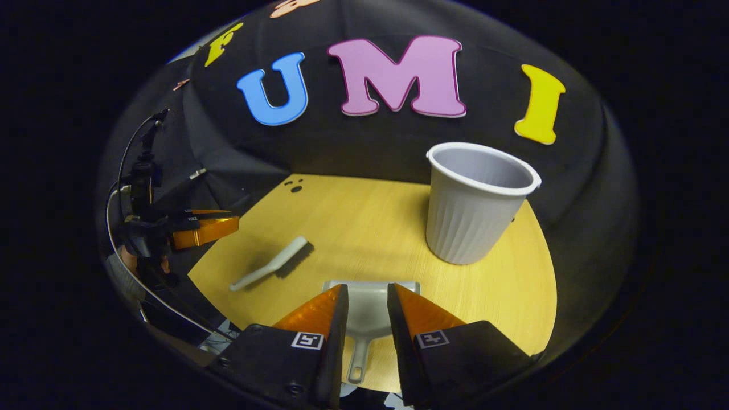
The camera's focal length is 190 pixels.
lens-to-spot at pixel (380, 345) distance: 22.1 cm.
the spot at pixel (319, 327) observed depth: 8.1 cm.
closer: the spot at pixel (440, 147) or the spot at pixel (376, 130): The spot at pixel (440, 147).
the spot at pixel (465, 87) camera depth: 30.6 cm.
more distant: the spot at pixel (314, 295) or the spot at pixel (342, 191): The spot at pixel (342, 191).
